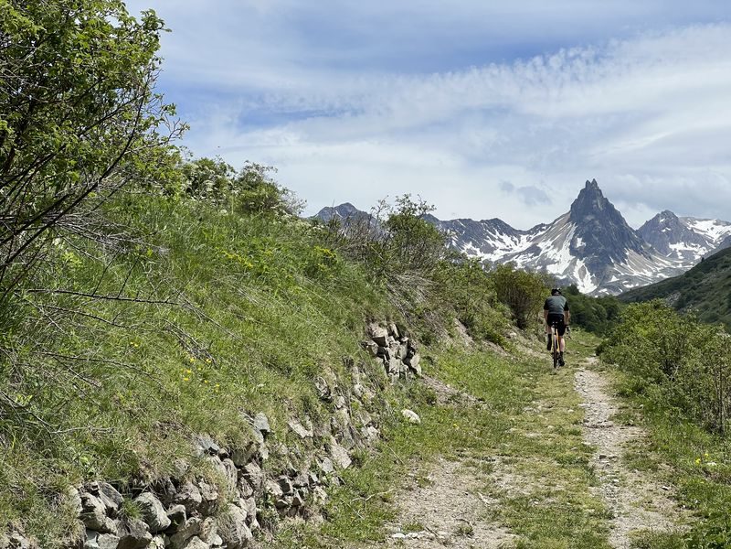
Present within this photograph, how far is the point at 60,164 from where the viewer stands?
4.52 m

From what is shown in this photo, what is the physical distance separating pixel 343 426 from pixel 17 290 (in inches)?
220

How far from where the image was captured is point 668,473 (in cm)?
958

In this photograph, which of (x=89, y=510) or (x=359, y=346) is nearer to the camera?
(x=89, y=510)

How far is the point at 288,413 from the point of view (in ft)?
27.2

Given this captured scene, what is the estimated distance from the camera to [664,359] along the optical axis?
17.7 m

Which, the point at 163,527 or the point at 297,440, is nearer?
the point at 163,527

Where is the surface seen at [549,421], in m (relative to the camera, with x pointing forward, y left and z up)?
(13.64, -4.17, -3.32)

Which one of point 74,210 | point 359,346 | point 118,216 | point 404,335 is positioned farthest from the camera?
point 404,335

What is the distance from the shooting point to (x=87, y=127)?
15.9 feet

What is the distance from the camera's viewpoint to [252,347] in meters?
9.10

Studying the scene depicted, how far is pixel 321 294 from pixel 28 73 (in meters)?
9.22

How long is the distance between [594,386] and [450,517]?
11029mm

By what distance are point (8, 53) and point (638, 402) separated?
576 inches

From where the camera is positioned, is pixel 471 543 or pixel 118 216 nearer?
pixel 471 543

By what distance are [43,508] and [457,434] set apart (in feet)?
30.0

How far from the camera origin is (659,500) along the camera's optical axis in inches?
336

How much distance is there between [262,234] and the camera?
14250 millimetres

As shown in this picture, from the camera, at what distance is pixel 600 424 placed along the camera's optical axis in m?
13.2

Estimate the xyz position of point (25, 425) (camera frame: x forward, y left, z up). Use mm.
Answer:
(4809, 2717, -1200)

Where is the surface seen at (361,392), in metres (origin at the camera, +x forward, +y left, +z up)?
(11.40, 0.08, -2.22)

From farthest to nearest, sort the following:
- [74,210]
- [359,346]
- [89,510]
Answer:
[359,346]
[74,210]
[89,510]

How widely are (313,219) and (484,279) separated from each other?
15755 millimetres
